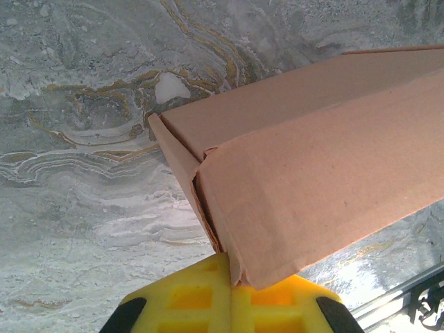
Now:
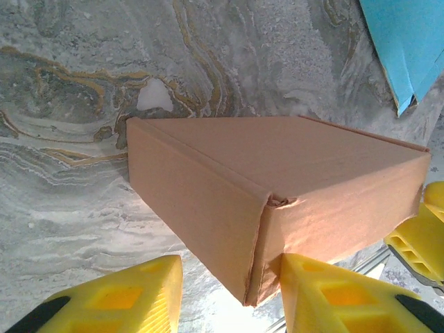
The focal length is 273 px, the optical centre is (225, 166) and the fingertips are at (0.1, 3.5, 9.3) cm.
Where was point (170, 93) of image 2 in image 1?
[183, 81]
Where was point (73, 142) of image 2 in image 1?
[115, 143]
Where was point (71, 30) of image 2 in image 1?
[86, 57]
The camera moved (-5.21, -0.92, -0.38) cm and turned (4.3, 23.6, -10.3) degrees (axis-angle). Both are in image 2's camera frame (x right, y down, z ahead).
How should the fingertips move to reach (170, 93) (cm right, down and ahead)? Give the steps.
Match in image 1: (183, 81)
Lens distortion: small
With the camera's turn undone = (183, 81) rotated by (-4.3, -23.6, 10.3) degrees = (73, 74)
Disparity in x = 73 − 170 = -97 px
Pixels from centre = 73 − 225 = -152 px
Depth = (focal length × move right − pixels from centre × move ahead) / disparity = (273 × (-5.21) − (-152) × (-0.38)) / (-97) = (-1422.33 − 57.76) / (-97) = -1480.09 / (-97) = 15.3 cm
Right of the camera = (x − centre x) × depth / focal length = (170 − 225) × 15.3 / 273 = -3.1 cm
Down from the camera = (y − centre y) × depth / focal length = (93 − 166) × 15.3 / 273 = -4.1 cm
From the fingertips = (right, down, depth) − fingertips = (-3.1, -4.1, 15.3) − (0.1, 3.5, 9.3) = (-3.2, -7.6, 6.0) cm
Would closing now pinch that exact spot? no
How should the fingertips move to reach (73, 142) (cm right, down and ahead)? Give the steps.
Match in image 1: (115, 143)
Lens distortion: small
With the camera's turn undone = (115, 143) rotated by (-4.3, -23.6, 10.3) degrees = (-44, 122)
Disparity in x = -44 − 73 = -117 px
Pixels from centre = -44 − 225 = -269 px
Depth = (focal length × move right − pixels from centre × move ahead) / disparity = (273 × (-5.21) − (-269) × (-0.38)) / (-117) = (-1422.33 − 102.22) / (-117) = -1524.55 / (-117) = 13.0 cm
Right of the camera = (x − centre x) × depth / focal length = (73 − 225) × 13.0 / 273 = -7.2 cm
Down from the camera = (y − centre y) × depth / focal length = (142 − 166) × 13.0 / 273 = -1.1 cm
From the fingertips = (right, down, depth) − fingertips = (-7.2, -1.1, 13.0) − (0.1, 3.5, 9.3) = (-7.3, -4.6, 3.7) cm
Would closing now pinch that exact spot? no
